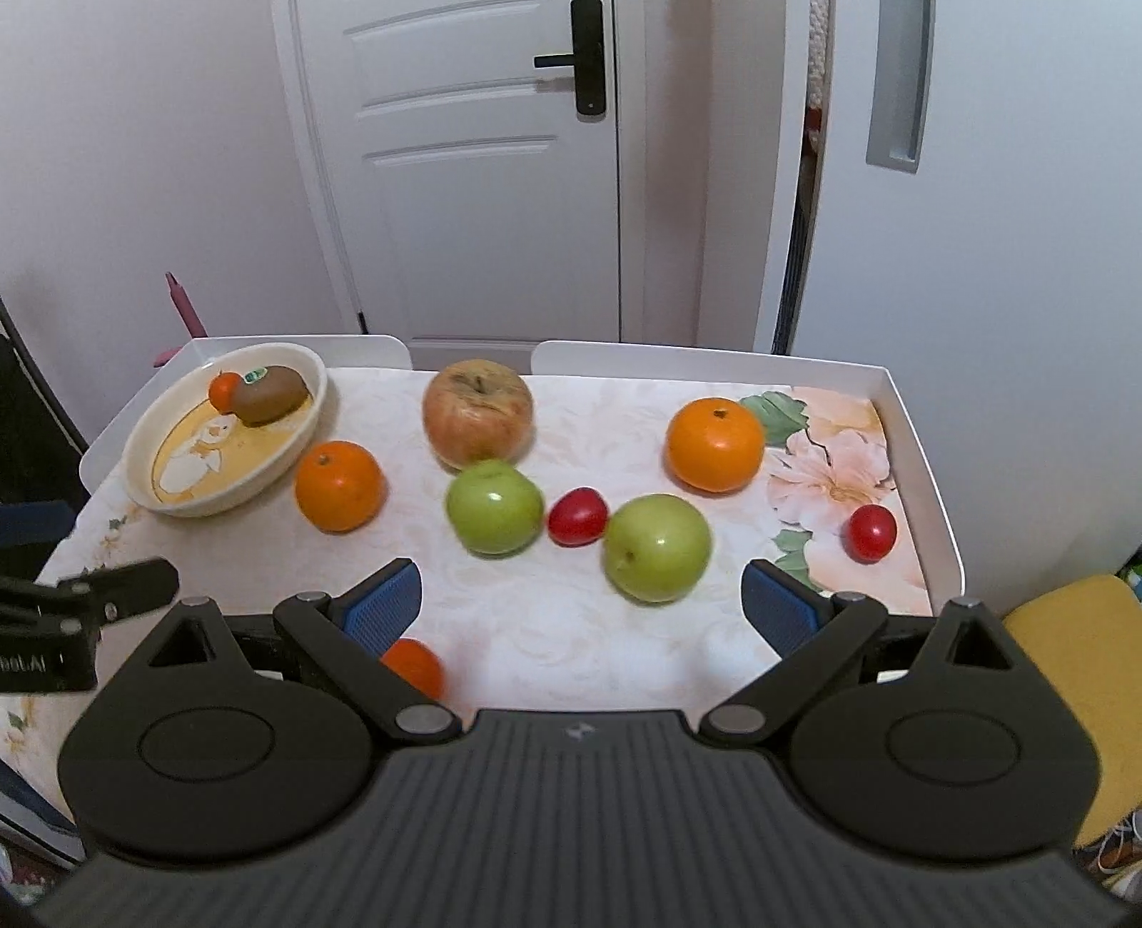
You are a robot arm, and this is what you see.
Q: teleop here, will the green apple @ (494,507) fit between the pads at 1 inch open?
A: No.
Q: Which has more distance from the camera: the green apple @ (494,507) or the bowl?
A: The bowl.
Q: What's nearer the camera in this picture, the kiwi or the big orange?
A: The big orange.
